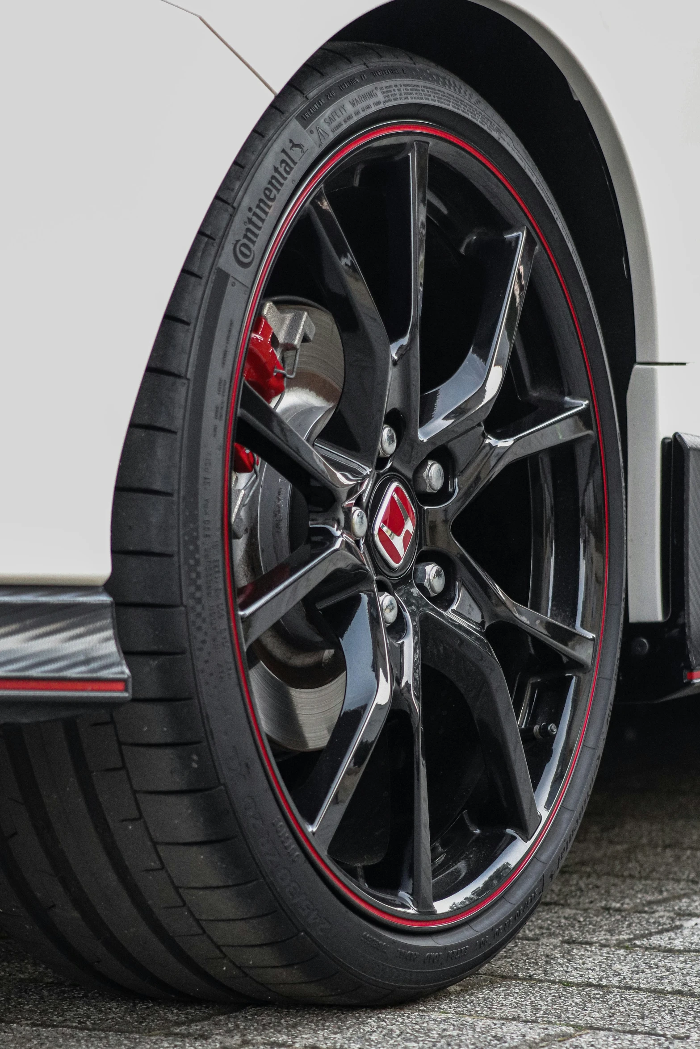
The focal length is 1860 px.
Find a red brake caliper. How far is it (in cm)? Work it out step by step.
Pixel: (260, 381)
Opposite edges: (245, 471), (266, 322)
Apparent span = √((266 − 245)² + (471 − 322)²) = 150 px
Real span ≈ 10.1 cm
Depth = focal length × real span / apparent span = 1860 × 10.1 / 150 = 125.2 cm
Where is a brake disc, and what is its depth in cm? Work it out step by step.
Pixel: (271, 539)
Opposite edges: (287, 747), (299, 303)
Apparent span = √((299 − 287)² + (747 − 303)²) = 444 px
Real span ≈ 31.4 cm
Depth = focal length × real span / apparent span = 1860 × 31.4 / 444 = 131.5 cm
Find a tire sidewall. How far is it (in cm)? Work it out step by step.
Pixel: (206, 525)
Opposite edges: (350, 65), (376, 984)
Apparent span = √((376 − 350)² + (984 − 65)²) = 919 px
Real span ≈ 58.5 cm
Depth = focal length × real span / apparent span = 1860 × 58.5 / 919 = 118.4 cm
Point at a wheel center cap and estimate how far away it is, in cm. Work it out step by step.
Pixel: (394, 525)
Opposite edges: (391, 567), (397, 480)
Apparent span = √((397 − 391)² + (567 − 480)²) = 87 px
Real span ≈ 6.0 cm
Depth = focal length × real span / apparent span = 1860 × 6.0 / 87 = 128.3 cm
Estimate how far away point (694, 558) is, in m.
1.514
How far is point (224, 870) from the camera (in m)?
1.127
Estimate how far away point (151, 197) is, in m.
1.073
